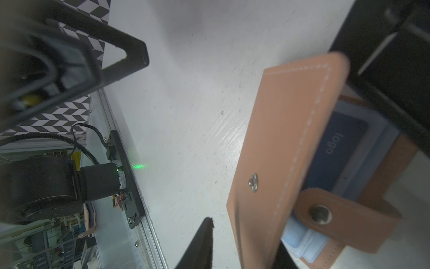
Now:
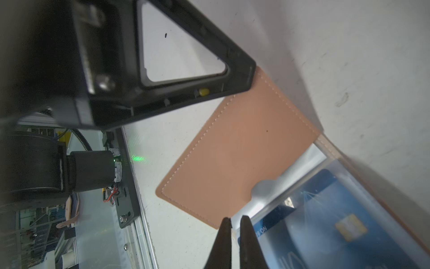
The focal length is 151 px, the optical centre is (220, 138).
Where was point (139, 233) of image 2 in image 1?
[146, 230]
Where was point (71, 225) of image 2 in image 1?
[91, 235]
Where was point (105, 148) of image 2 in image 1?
[109, 161]
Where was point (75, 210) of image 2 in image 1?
[93, 221]
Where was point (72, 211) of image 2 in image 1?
[90, 222]
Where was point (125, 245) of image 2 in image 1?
[136, 243]
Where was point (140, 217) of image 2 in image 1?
[145, 216]
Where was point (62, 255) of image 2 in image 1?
[87, 263]
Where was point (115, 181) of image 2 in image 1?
[121, 188]
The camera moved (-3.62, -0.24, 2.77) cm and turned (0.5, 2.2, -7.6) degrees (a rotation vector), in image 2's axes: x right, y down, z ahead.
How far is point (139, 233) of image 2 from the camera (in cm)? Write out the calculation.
Match in image 1: (146, 230)
Lens distortion: small, but non-square pixels can throw off triangulation
Estimated depth ~ 24.5 cm
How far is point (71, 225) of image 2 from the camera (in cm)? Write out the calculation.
Match in image 1: (91, 235)
Lens distortion: small, but non-square pixels can throw off triangulation
Estimated depth ~ 51.7 cm
